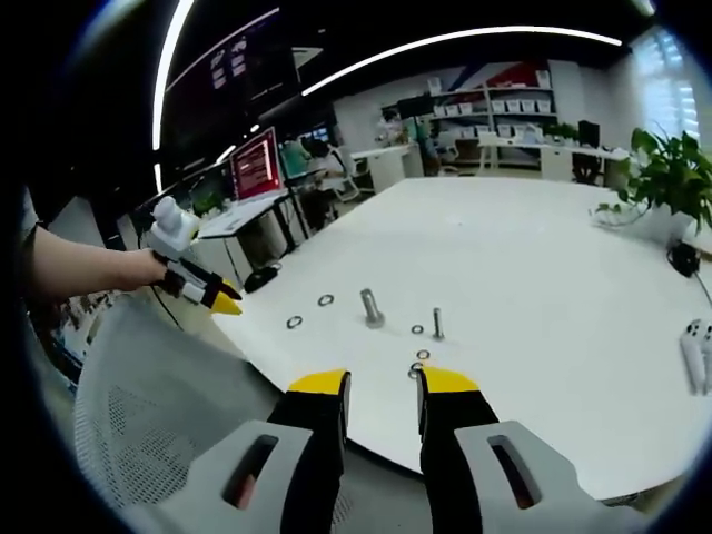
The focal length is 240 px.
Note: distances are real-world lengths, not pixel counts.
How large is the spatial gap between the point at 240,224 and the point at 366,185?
326.8 cm

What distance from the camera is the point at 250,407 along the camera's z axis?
0.281 meters

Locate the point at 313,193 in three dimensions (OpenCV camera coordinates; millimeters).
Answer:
(-675, -827, 2483)

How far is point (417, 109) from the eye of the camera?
314.6 centimetres

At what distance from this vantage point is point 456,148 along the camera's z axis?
13.544 feet

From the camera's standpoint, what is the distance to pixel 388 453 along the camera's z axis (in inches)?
7.91

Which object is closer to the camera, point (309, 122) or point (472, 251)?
point (472, 251)

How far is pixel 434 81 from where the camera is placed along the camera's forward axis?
3.796 meters

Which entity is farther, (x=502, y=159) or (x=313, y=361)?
(x=502, y=159)

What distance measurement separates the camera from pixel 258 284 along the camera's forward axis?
596 mm

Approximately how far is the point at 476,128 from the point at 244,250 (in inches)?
184.85

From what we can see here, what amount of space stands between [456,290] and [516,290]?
112 mm

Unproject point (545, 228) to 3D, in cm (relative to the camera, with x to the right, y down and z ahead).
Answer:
(45.7, -10.3, 50.2)

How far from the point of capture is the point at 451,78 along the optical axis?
11.756ft

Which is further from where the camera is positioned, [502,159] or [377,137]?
[377,137]

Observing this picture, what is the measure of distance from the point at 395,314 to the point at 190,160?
224.56 inches

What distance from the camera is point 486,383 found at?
9.61 inches

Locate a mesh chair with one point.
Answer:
(145,412)
